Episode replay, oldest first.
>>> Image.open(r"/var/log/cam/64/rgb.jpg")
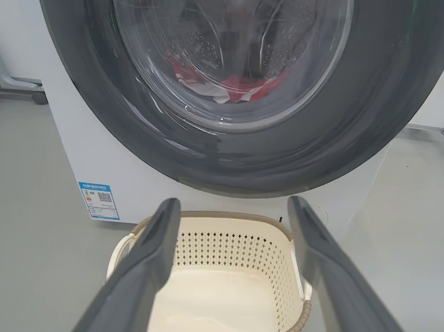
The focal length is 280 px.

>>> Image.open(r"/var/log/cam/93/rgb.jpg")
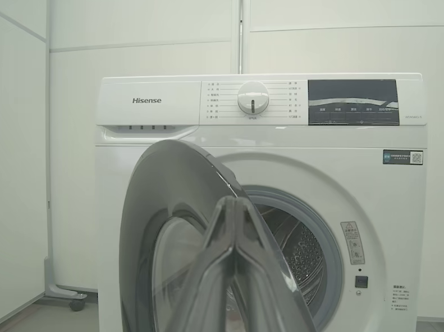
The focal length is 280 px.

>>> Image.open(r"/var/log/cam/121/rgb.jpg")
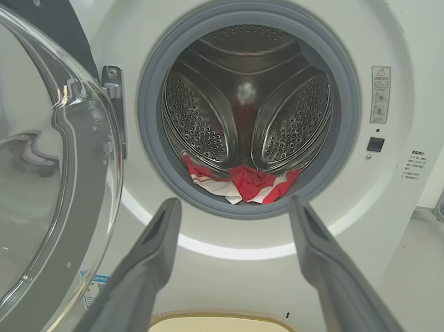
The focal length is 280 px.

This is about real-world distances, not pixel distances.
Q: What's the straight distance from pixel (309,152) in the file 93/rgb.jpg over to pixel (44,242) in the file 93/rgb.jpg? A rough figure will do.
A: Around 45 inches
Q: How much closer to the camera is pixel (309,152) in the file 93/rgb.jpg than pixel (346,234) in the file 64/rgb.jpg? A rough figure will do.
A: 8 inches
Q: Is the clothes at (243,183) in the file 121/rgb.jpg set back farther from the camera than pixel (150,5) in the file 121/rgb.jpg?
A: Yes
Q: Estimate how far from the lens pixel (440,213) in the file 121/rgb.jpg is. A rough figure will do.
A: Around 40 inches
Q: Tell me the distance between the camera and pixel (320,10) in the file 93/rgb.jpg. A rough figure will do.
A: Around 38 inches
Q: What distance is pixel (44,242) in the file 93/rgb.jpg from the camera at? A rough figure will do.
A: Around 45 inches
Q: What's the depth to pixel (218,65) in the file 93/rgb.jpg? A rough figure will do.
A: Around 41 inches
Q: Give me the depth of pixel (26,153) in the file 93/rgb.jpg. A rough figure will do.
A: Around 41 inches
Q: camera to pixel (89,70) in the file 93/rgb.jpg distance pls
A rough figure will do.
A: Around 45 inches
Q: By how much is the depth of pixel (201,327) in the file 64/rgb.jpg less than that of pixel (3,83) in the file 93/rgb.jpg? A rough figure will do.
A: 19 inches
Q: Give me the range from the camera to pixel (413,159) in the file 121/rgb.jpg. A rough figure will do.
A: Around 15 inches
